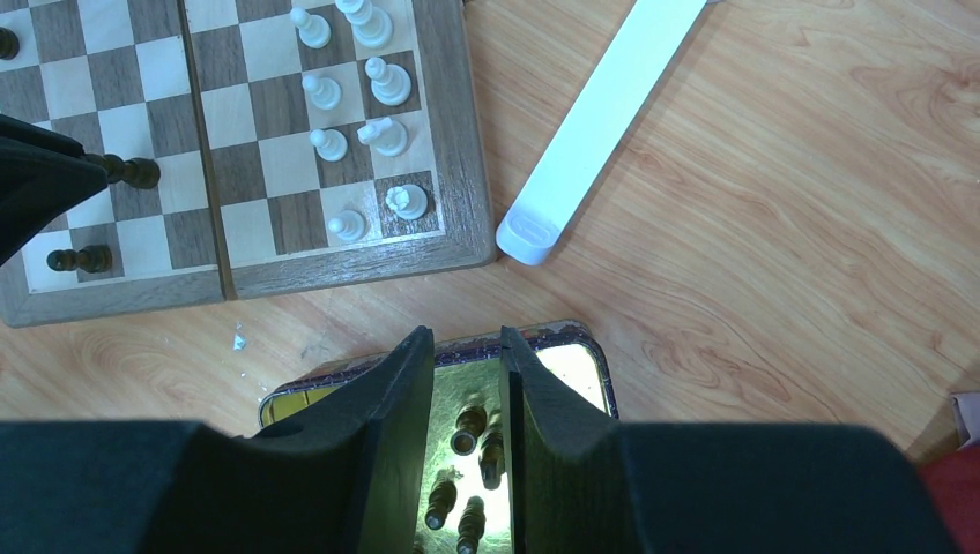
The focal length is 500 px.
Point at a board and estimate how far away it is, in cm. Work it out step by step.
Position in the image: (283, 189)
Edges: (209, 150), (475, 111)
Apparent size = sqrt((475 - 209)^2 + (150 - 111)^2) = 269 px
True size ≈ 14.5 cm
Distance = focal length * true size / apparent size = 500 * 14.5 / 269 = 27.0 cm
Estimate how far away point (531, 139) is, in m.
0.271
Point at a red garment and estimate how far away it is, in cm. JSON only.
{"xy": [950, 476], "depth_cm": 23.9}
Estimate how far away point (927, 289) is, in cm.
25.3
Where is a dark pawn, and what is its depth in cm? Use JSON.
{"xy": [90, 260], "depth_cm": 26.8}
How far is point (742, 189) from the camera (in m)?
0.260
